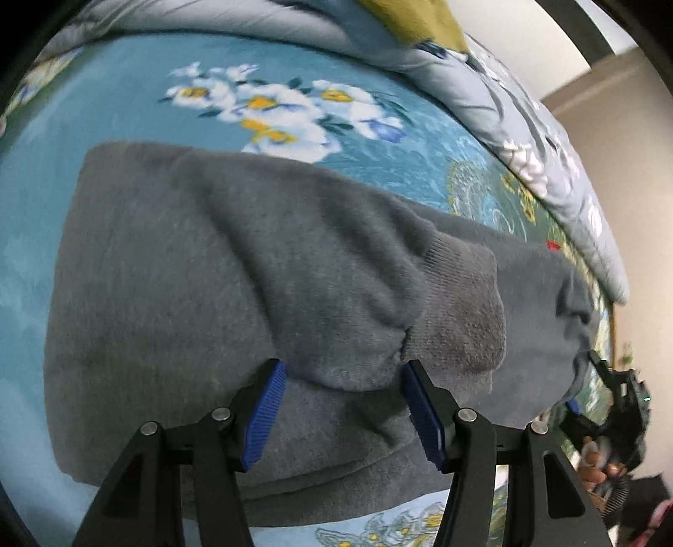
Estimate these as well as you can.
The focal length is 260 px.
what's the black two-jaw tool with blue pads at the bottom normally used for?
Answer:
It's used for gripping and moving objects.
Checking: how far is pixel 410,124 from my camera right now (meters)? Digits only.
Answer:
0.194
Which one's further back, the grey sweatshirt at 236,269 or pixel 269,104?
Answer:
pixel 269,104
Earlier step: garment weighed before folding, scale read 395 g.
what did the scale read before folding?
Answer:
395 g
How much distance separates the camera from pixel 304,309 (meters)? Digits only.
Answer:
0.108
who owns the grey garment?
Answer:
Can't tell from the photo.
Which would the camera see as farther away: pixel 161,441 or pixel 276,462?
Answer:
pixel 276,462
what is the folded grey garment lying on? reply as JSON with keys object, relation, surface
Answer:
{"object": "folded grey garment", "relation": "on", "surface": "blue floral fabric"}
